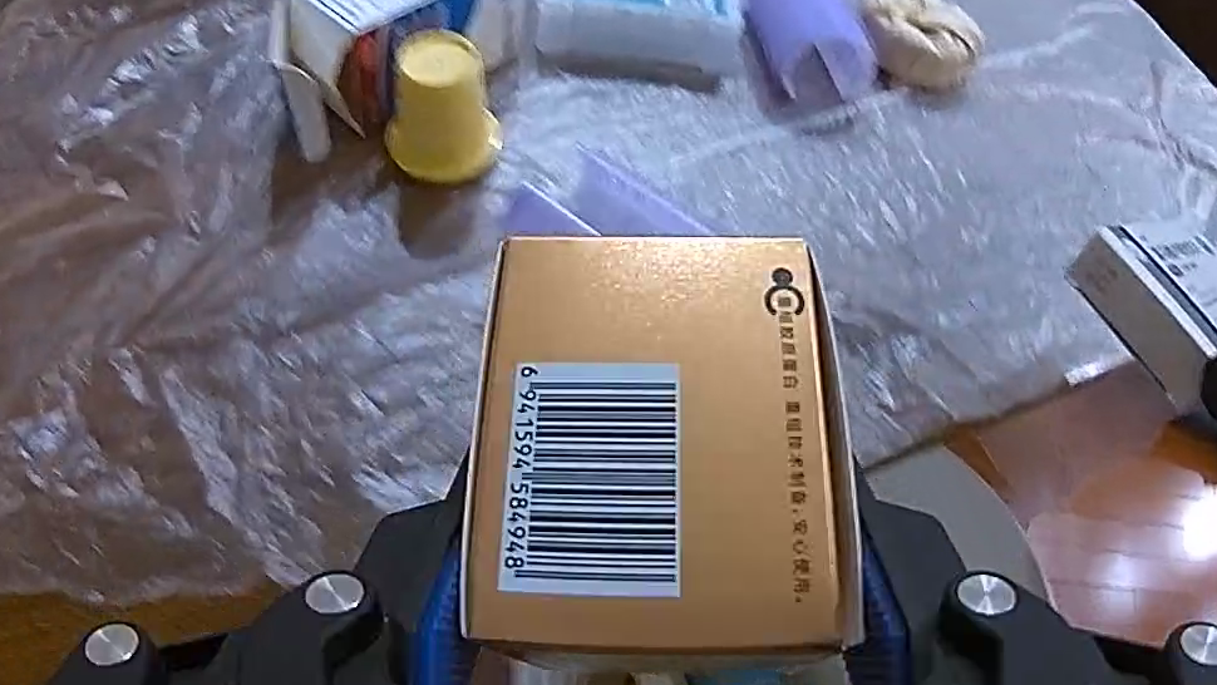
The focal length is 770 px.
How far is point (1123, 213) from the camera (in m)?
0.298
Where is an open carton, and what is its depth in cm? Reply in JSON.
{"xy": [400, 8], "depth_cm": 22.4}
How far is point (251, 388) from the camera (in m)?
0.187
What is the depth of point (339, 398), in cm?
19.1
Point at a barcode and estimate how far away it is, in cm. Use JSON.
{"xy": [658, 440], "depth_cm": 8.2}
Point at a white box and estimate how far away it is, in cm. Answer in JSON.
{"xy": [1172, 302], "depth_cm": 15.4}
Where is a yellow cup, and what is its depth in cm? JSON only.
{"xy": [441, 108], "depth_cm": 21.7}
